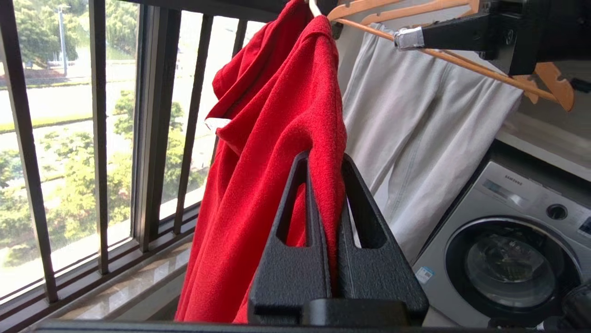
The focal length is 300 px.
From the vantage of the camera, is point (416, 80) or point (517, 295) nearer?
point (416, 80)

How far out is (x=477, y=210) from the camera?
132.2 centimetres

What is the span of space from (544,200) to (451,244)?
1.356 ft

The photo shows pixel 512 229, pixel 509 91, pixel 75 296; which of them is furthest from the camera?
pixel 512 229

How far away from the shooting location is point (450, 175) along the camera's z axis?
0.698 meters

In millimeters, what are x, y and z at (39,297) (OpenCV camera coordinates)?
(-678, 334, 795)

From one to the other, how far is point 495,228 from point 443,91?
94.5 cm

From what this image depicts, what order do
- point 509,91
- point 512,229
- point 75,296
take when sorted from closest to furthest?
1. point 509,91
2. point 75,296
3. point 512,229

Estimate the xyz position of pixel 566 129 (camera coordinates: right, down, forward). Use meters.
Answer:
(1.457, -0.226, 1.575)

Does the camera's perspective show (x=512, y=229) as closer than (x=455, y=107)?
No

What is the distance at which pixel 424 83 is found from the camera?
70.8cm

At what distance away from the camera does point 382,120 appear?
0.785m

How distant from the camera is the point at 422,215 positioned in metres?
0.772

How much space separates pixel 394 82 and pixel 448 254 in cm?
102.9

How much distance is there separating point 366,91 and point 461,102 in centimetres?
23.2

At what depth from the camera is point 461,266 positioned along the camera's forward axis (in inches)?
55.00

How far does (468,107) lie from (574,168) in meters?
0.952

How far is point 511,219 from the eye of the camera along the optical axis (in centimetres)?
124.9

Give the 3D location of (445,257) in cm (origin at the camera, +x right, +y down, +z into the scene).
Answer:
(73.0, 41.2, 142.8)

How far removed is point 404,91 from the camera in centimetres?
74.0

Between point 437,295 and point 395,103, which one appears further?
point 437,295

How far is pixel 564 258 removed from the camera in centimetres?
117.0

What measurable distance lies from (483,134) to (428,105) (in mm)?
136
